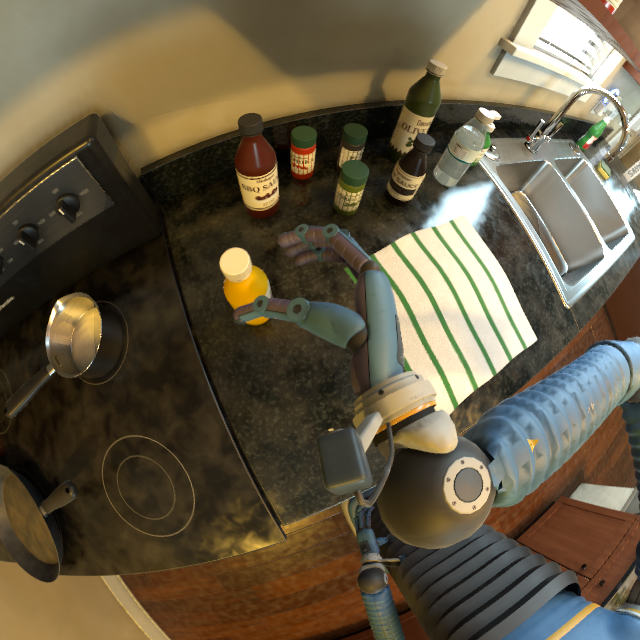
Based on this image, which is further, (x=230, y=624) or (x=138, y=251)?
(x=230, y=624)

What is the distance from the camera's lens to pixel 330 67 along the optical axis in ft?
1.17

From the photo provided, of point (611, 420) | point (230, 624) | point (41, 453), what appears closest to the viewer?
point (41, 453)

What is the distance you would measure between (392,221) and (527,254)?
1.107 feet

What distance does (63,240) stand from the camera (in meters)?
0.32

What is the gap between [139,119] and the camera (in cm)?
30.0

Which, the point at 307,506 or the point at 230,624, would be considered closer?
the point at 307,506

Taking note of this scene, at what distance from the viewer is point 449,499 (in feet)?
0.43

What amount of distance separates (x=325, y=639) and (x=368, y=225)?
209.2 cm

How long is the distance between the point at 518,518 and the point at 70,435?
84.47 inches

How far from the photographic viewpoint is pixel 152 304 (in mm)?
426

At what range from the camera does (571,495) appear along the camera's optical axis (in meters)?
1.22

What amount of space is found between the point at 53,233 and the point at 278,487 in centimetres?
51.9

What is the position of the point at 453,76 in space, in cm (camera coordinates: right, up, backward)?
(29.8, 54.4, -43.0)

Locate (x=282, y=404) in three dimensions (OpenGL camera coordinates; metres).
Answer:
(-0.056, -0.125, -0.412)

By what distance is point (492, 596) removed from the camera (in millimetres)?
308

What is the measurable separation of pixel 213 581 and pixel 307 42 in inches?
79.47

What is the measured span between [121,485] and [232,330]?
34.0cm

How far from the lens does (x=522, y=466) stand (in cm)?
14.5

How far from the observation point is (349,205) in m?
0.46

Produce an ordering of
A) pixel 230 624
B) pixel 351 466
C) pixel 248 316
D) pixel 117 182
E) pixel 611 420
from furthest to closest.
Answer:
pixel 611 420, pixel 230 624, pixel 117 182, pixel 248 316, pixel 351 466

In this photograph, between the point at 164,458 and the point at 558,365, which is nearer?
the point at 164,458

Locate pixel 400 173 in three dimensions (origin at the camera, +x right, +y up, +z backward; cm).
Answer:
(13.7, 24.9, -43.2)
